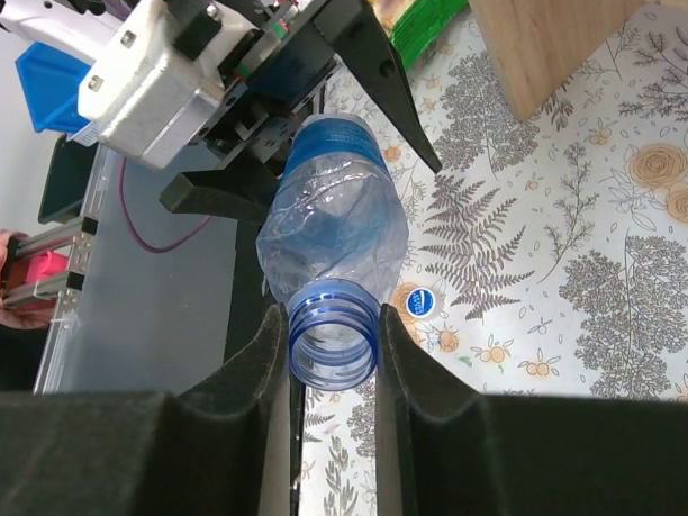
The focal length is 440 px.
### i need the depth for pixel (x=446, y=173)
About 45.2 cm from the camera.

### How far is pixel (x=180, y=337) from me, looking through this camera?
59.2 cm, roughly.

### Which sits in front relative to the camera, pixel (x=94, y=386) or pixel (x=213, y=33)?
I'd say pixel (x=213, y=33).

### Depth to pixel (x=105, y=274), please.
The depth is 75.4 cm.

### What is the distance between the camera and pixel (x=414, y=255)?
Around 44.1 cm.

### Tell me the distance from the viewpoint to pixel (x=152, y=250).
Looks like 69.2 cm.

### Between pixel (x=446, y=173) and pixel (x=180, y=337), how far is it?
That's roughly 40.3 cm.

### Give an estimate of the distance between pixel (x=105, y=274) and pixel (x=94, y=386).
roughly 19.1 cm

